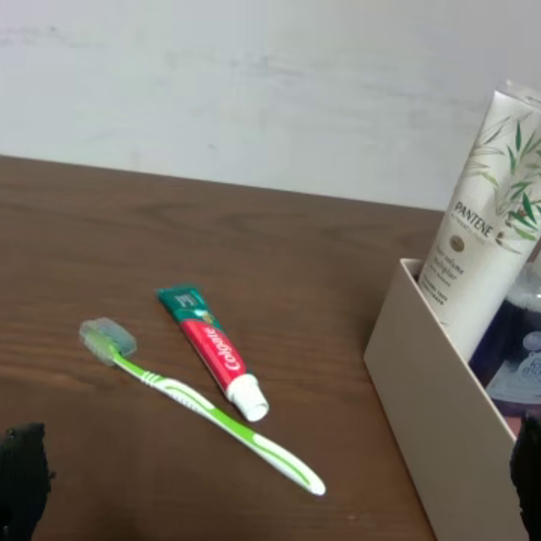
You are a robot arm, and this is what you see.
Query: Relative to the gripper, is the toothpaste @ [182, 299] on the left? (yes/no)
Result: yes
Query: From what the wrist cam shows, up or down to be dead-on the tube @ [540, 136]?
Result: up
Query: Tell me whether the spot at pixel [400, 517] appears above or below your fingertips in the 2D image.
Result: below
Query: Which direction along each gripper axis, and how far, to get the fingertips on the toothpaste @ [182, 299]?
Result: left 6.8 cm, then down 11.3 cm, then forward 25.8 cm
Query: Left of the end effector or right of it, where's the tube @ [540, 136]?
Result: right
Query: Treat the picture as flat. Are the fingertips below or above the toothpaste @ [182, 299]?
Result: below
